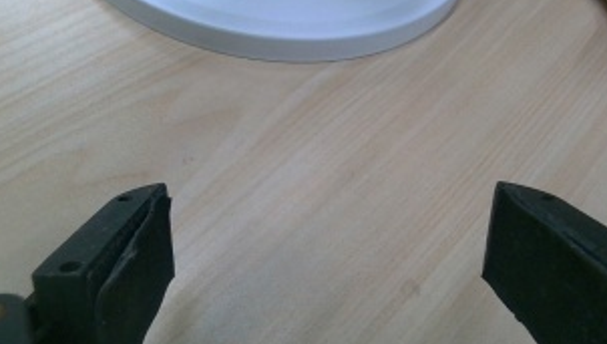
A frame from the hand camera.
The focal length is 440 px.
Measured from the camera, the closer of the spot at pixel (185, 254) and the spot at pixel (553, 262) is the spot at pixel (553, 262).
From the lens, the spot at pixel (318, 151) is about 6.4 inches away.
The actual distance between the spot at pixel (581, 27) and the spot at pixel (185, 254) is close to 8.7 inches.
Behind the spot at pixel (25, 252), at a greater camera distance, sits the spot at pixel (581, 27), by 3.8 inches.
From the viewpoint of this photo, the spot at pixel (340, 43) is 7.1 inches away.
The distance between the camera and the spot at pixel (356, 328) comes out to 5.2 inches.
From the spot at pixel (318, 151) to the spot at pixel (356, 328) it is 2.5 inches.
From the spot at pixel (340, 43) to the spot at pixel (553, 262) it is 5.0 inches.
